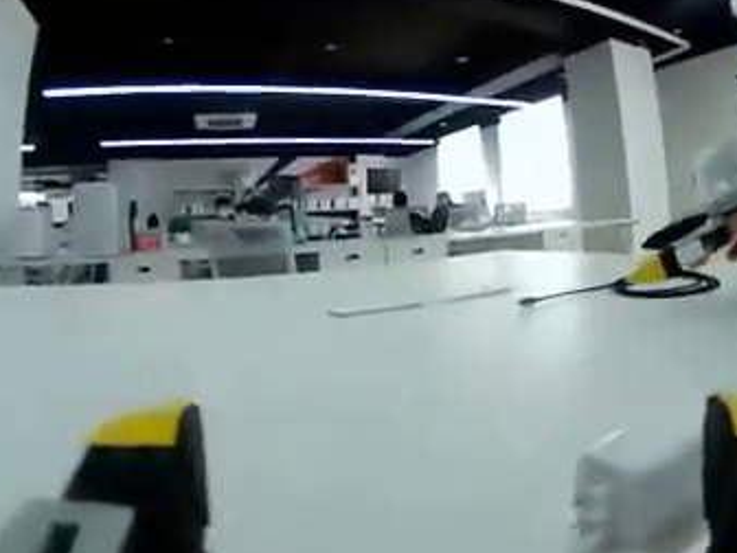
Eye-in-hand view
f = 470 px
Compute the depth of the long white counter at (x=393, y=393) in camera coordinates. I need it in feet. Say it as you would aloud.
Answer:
one foot
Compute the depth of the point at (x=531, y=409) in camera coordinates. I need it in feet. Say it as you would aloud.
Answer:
one foot
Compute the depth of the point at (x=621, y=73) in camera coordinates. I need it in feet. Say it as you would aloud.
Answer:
thirteen feet
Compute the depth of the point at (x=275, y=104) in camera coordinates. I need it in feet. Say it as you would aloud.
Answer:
nineteen feet
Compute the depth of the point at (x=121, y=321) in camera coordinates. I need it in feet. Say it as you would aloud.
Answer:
two feet
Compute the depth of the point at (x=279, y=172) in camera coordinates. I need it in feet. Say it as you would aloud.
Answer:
twenty-one feet
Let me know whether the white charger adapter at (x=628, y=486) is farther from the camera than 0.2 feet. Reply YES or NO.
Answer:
YES
